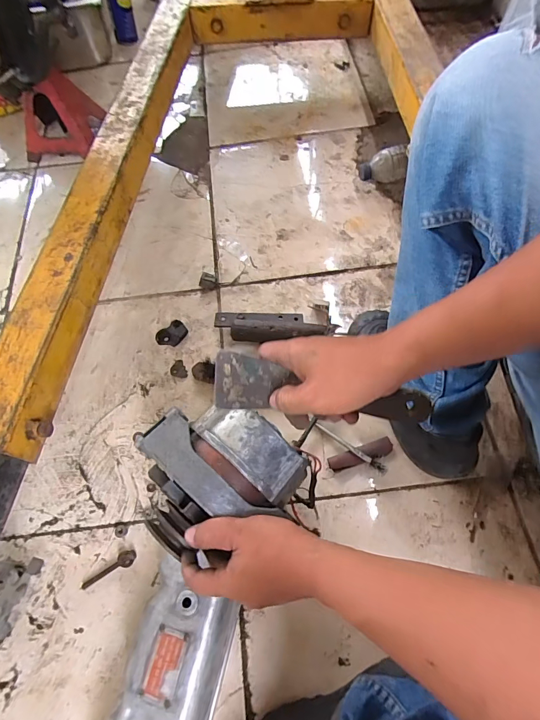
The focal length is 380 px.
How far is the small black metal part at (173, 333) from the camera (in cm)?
70.0
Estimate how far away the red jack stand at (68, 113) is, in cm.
84.8
